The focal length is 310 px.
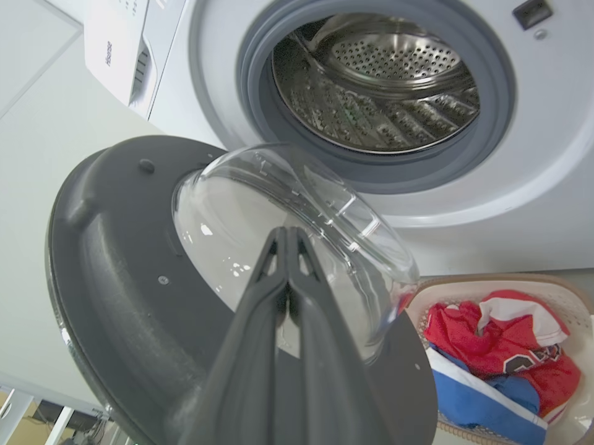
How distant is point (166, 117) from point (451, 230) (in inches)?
20.41

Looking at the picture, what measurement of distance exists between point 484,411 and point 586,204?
315 mm

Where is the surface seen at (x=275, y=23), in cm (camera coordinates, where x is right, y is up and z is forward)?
(-2.5, 21.8, 32.8)

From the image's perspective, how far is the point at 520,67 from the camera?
0.946 feet

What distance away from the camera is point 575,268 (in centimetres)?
53.7

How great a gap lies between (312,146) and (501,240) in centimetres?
34.6

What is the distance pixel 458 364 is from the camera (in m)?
0.516

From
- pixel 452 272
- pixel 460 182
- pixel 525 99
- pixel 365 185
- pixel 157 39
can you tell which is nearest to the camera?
pixel 525 99

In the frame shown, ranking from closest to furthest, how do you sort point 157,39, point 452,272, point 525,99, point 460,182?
1. point 525,99
2. point 157,39
3. point 460,182
4. point 452,272

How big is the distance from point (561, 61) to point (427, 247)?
1.252 ft

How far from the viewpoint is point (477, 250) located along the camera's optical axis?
55.0 cm

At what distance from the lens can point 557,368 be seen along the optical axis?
0.478 meters

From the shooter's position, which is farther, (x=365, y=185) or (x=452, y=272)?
(x=452, y=272)

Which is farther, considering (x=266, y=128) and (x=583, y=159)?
(x=266, y=128)

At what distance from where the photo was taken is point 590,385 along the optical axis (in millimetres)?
444

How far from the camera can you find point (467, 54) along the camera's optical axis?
29.4cm

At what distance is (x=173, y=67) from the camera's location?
0.411 metres

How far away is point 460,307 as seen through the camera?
571mm

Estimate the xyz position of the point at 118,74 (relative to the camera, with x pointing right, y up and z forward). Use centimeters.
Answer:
(-28.7, 23.8, 46.9)

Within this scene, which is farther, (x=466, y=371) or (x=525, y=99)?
(x=466, y=371)

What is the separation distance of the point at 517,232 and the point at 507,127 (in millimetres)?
197

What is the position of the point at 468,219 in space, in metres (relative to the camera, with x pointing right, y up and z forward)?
(0.267, 0.005, 0.488)

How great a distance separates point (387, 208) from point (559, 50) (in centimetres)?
32.9
